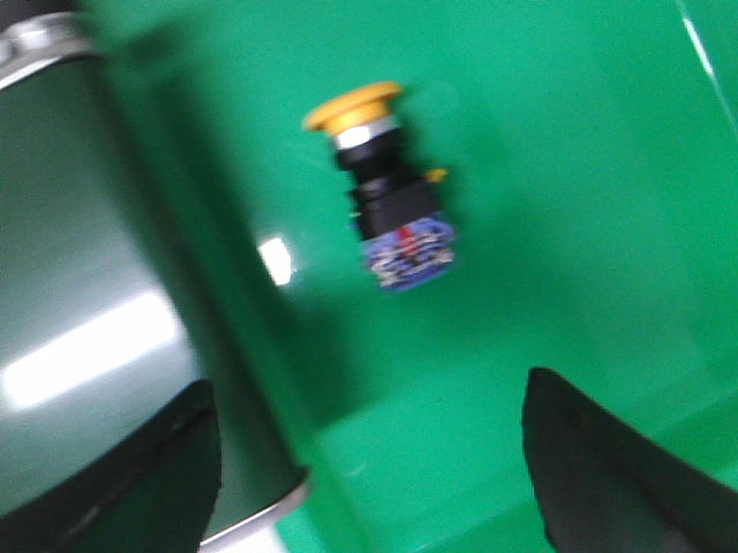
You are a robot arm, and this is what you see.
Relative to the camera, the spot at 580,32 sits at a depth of 9.5 inches.
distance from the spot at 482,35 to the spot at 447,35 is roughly 0.6 inches
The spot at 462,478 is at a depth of 9.8 inches.
